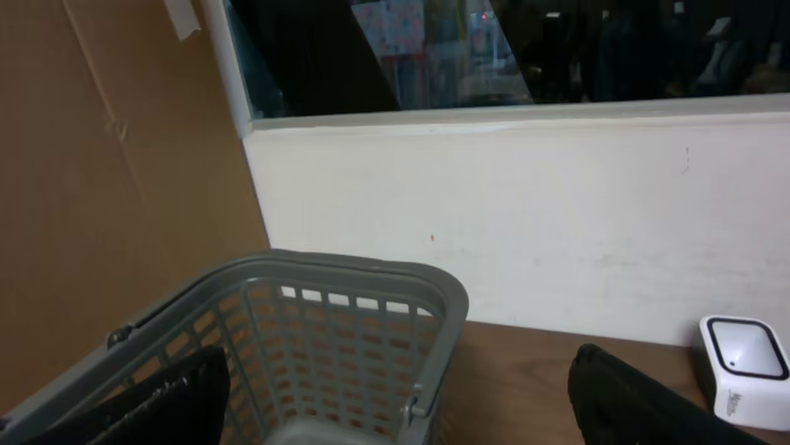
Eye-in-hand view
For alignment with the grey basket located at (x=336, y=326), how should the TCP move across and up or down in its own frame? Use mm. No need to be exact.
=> left: 68, down: 226
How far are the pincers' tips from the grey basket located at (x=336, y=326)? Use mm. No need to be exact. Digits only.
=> 365
